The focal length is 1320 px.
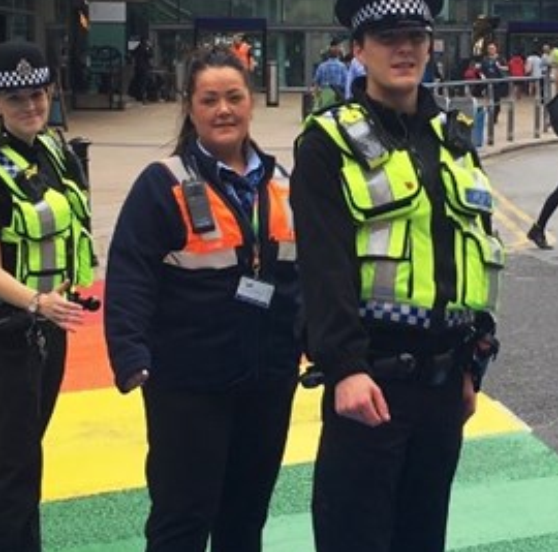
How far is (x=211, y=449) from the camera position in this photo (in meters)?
3.66

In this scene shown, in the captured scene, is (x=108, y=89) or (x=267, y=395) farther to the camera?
(x=108, y=89)

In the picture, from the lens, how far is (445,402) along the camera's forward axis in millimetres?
3210

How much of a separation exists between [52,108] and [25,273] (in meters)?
1.01

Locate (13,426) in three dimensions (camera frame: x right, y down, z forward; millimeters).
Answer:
(-828, 472, 4142)

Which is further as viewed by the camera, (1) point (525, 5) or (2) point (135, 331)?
(1) point (525, 5)

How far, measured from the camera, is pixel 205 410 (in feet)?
11.9

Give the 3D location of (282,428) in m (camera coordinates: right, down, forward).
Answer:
(0.01, 0.44, 3.82)

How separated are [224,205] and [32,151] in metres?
0.86

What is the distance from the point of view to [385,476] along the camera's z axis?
3142mm

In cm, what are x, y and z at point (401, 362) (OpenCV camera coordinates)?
(29, 20, 307)

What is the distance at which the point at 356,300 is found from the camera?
3.07 m

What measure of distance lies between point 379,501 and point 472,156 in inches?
34.5

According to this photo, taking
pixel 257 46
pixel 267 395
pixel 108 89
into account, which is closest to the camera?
pixel 267 395

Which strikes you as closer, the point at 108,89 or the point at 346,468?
the point at 346,468

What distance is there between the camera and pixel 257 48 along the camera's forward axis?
49874 millimetres

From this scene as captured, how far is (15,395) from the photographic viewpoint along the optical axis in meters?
4.14

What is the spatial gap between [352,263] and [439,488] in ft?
2.17

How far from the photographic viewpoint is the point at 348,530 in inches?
125

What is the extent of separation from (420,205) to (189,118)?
2.93ft

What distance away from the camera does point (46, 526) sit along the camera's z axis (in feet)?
17.6

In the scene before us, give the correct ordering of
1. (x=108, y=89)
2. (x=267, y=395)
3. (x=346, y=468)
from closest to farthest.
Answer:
(x=346, y=468), (x=267, y=395), (x=108, y=89)

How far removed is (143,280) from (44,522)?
2148 mm
